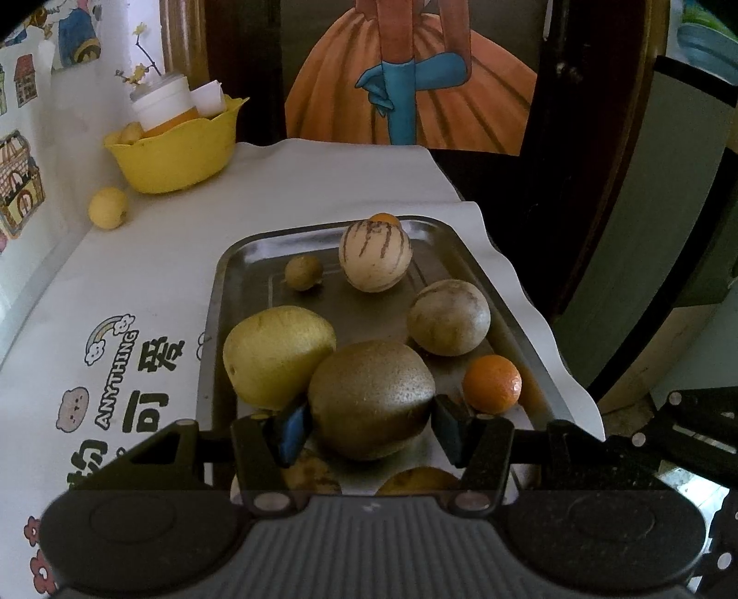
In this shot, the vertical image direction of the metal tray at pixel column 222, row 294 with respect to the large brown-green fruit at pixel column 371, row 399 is up.
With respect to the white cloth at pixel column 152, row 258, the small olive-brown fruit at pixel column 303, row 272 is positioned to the right in the frame.
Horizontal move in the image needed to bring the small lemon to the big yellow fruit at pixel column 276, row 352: right.
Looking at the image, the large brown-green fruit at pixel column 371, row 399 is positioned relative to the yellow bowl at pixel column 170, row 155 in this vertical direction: down.
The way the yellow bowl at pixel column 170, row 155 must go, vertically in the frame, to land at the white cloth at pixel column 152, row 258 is down.
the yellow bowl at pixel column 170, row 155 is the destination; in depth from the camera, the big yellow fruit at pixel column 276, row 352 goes farther
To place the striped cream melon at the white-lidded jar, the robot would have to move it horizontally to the left in the image.
